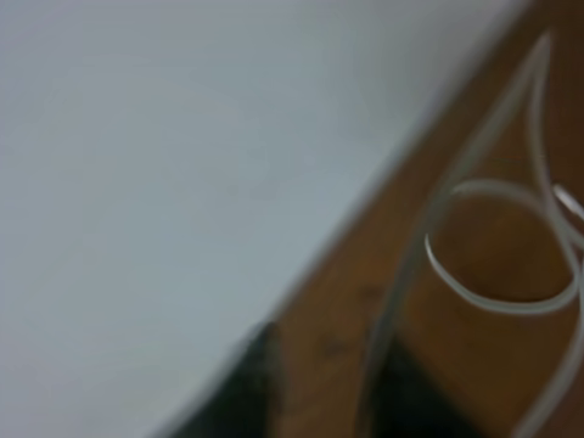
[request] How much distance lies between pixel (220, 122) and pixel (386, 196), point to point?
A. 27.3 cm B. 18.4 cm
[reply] B. 18.4 cm
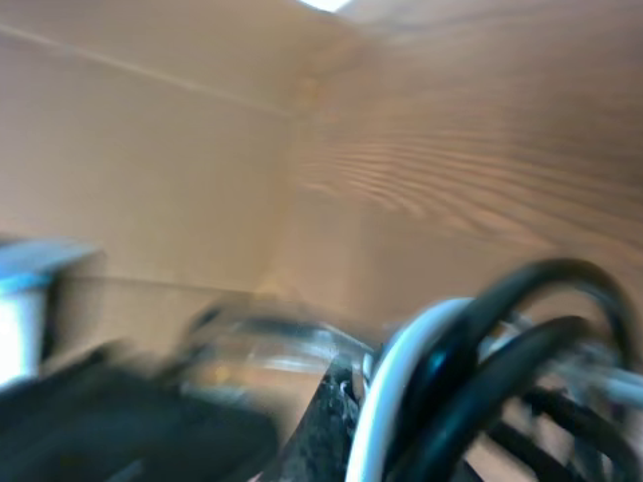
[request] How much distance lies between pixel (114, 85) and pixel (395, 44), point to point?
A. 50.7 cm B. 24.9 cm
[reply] A. 50.7 cm
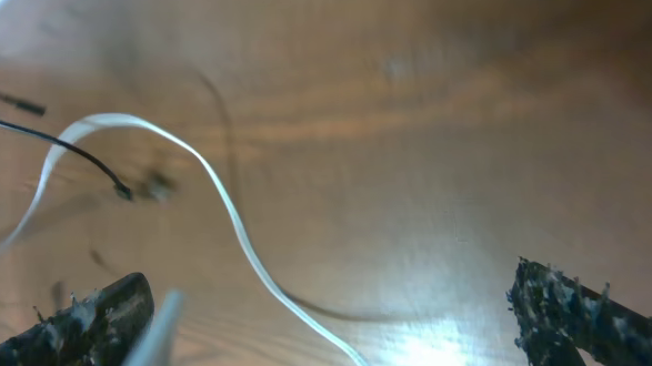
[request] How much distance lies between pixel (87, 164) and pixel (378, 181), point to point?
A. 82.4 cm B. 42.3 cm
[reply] B. 42.3 cm
